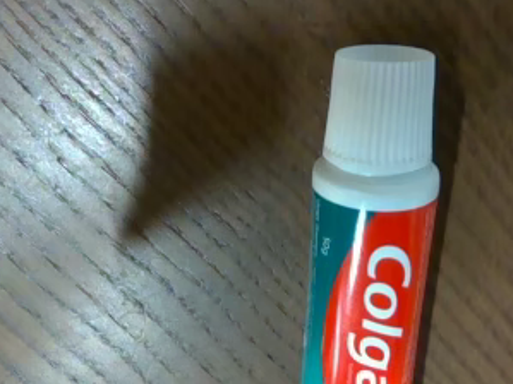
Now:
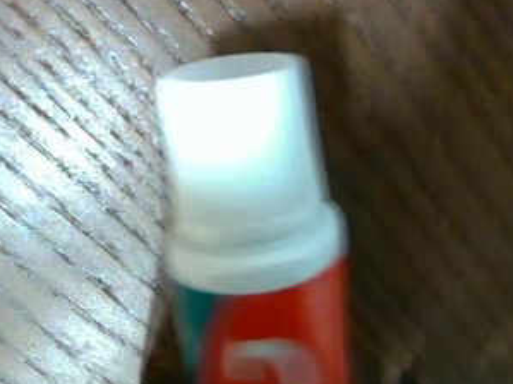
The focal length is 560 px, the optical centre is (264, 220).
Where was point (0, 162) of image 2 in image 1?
[64, 132]
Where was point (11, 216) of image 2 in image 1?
[70, 173]
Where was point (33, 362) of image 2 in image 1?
[82, 286]
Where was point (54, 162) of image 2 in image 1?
[102, 132]
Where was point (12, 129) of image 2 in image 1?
[73, 108]
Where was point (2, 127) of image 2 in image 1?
[66, 107]
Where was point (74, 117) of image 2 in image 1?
[118, 100]
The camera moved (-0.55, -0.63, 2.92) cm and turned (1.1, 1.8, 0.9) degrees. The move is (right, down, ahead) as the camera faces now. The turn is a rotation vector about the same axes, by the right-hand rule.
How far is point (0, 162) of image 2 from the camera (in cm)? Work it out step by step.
Match in image 1: (64, 132)
Lens distortion: small
Corrected for the turn = (64, 132) rotated by (-1.1, -1.8, -0.9) degrees = (43, 145)
Shift in x = 43 - 0 = 43 px
Pixels from centre = 43 - 264 = -221 px
Depth = (focal length * move right - pixels from centre * move ahead) / shift = (560 * (-0.55) - (-221) * 2.92) / 43 = (-308 - (-645.32)) / 43 = 337.32 / 43 = 7.8 cm
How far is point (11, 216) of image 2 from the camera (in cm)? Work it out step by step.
Match in image 1: (70, 173)
Lens distortion: small
Corrected for the turn = (70, 173) rotated by (-1.1, -1.8, -0.9) degrees = (50, 187)
Shift in x = 50 - 11 = 39 px
Pixels from centre = 50 - 264 = -214 px
Depth = (focal length * move right - pixels from centre * move ahead) / shift = (560 * (-0.55) - (-214) * 2.92) / 39 = (-308 - (-624.88)) / 39 = 316.88 / 39 = 8.1 cm
